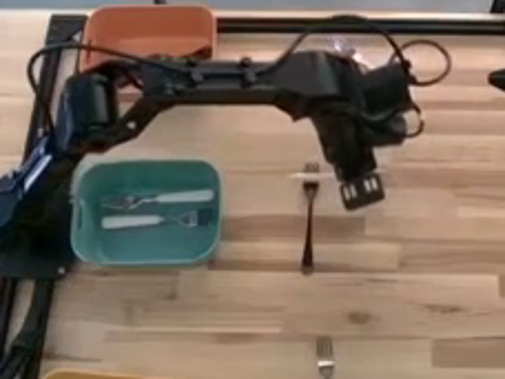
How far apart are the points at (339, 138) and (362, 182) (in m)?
0.067
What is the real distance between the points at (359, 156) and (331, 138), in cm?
6.5
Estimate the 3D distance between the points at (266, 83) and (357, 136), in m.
0.183
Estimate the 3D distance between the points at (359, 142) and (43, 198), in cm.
41.1
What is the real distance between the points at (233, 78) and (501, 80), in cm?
33.7
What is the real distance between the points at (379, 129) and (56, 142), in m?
0.400
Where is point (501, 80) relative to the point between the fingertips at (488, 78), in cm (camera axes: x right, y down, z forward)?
1.3, 0.4, -1.8
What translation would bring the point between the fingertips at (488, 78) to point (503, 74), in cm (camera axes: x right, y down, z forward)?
1.5, -0.4, -1.8
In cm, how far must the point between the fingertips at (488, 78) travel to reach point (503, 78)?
2.8
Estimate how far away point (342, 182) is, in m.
0.937
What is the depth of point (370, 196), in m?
0.920
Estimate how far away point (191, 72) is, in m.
0.753
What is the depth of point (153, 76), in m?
0.734
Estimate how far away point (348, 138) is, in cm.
91.8
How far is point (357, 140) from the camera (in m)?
0.934
